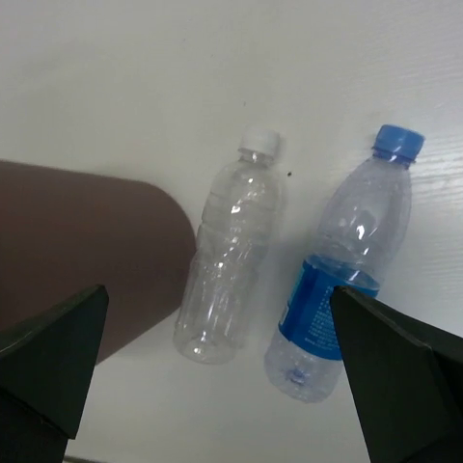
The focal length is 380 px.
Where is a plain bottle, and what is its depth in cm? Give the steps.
Position in the image: (232, 261)
Edge pixels: (201, 362), (264, 130)
Size in pixels = sqrt((264 - 201)^2 + (362 - 130)^2) = 240 px
True size ≈ 21.4 cm
Distance = focal length * true size / size in pixels = 380 * 21.4 / 240 = 33.9 cm
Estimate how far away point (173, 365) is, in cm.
41.9
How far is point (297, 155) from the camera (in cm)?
33.7
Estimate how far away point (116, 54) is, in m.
0.40
